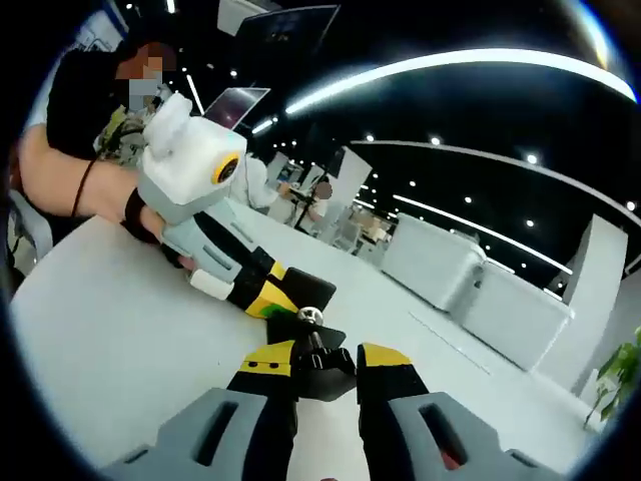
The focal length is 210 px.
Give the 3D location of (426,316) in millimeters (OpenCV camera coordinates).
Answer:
(256, 200, 502)

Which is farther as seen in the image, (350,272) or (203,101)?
(203,101)

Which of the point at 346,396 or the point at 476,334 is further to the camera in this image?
the point at 476,334

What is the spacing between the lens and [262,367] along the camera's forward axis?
72mm

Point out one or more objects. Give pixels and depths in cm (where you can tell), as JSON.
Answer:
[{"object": "knob", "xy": [318, 363], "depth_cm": 9.6}, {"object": "desk", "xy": [90, 321]}]

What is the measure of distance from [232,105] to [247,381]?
37.46 inches

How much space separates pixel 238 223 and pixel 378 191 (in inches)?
211.78

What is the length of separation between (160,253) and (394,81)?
3.249m

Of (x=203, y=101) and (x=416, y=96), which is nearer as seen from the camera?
(x=416, y=96)

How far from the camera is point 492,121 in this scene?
1.779 metres

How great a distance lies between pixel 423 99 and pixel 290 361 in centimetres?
327.9

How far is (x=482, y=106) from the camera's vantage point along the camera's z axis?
1.699 metres

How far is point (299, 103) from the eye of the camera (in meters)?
3.460

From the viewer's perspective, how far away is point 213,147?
0.350ft

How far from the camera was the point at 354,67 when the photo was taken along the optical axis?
2.174m

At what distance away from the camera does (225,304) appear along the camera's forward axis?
158mm

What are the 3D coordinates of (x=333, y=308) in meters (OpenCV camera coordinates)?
(0.003, 0.090, 0.277)

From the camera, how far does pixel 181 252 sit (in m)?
0.116
